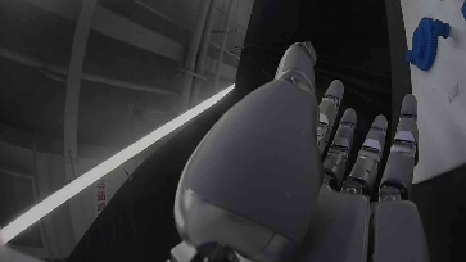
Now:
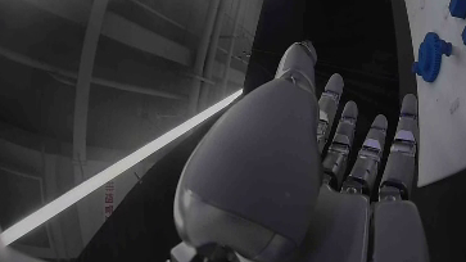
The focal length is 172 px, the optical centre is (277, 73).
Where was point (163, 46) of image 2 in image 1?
[155, 41]
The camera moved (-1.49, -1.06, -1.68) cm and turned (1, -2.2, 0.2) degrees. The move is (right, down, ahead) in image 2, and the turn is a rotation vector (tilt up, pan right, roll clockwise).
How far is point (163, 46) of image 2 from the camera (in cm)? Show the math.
Match in image 1: (155, 41)
Lens distortion: too large to triangulate
Depth by eye ≈ 225.2 cm
